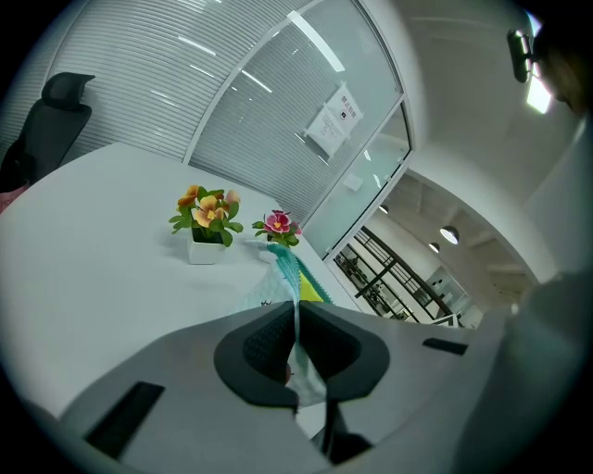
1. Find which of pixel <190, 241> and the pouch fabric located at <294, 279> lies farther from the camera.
pixel <190, 241>
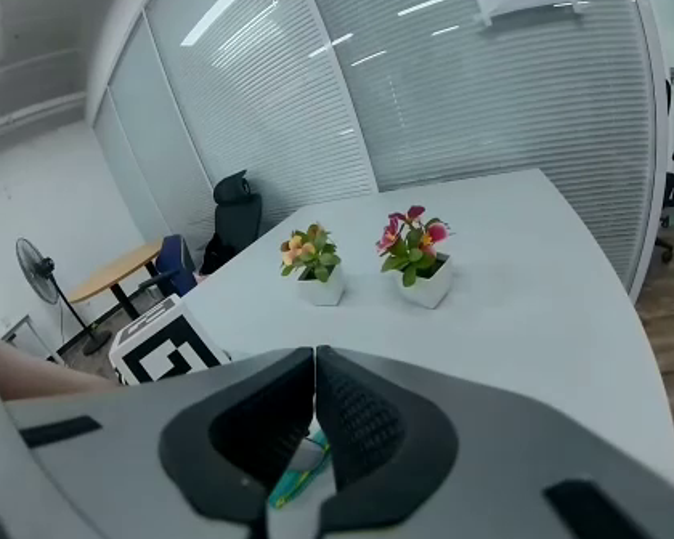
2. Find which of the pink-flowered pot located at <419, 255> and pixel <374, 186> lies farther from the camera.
pixel <374, 186>
